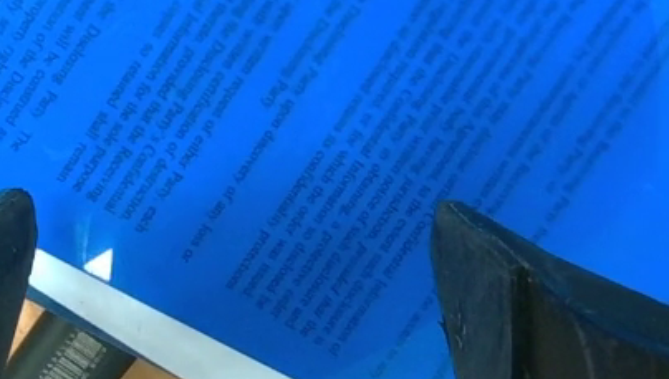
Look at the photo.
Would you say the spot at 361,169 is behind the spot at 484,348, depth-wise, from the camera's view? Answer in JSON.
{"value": true}

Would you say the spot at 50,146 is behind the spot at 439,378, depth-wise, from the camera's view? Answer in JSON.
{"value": false}

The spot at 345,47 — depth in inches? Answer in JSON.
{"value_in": 6.5}

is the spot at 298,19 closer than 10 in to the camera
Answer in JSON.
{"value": true}

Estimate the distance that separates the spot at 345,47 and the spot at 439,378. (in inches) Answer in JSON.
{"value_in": 3.4}

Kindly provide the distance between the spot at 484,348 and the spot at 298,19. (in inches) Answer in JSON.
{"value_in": 3.3}

